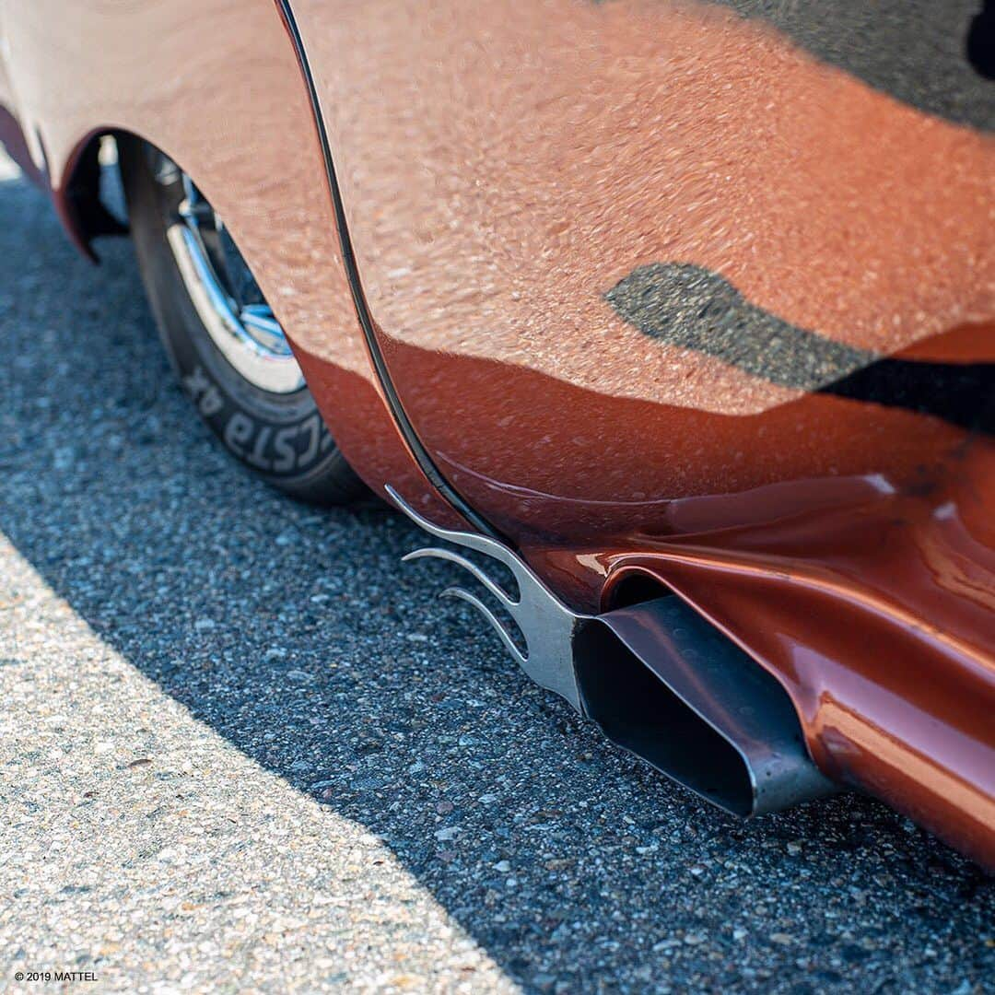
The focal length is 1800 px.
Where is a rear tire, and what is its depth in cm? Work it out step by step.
Location: (204, 361)
Edge pixels: (117, 144), (318, 501)
Size in the image = √((318 − 117)² + (501 − 144)²) = 410 px
Physical size ≈ 60.8 cm
Distance = focal length × physical size / size in the image = 1800 × 60.8 / 410 = 266.9 cm
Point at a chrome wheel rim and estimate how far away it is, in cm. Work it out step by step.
Location: (227, 294)
Edge pixels: (161, 169), (281, 393)
Size in the image = √((281 − 161)² + (393 − 169)²) = 254 px
Physical size ≈ 37.5 cm
Distance = focal length × physical size / size in the image = 1800 × 37.5 / 254 = 265.7 cm
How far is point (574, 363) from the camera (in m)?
1.950
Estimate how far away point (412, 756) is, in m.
2.143
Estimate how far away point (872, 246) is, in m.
1.741
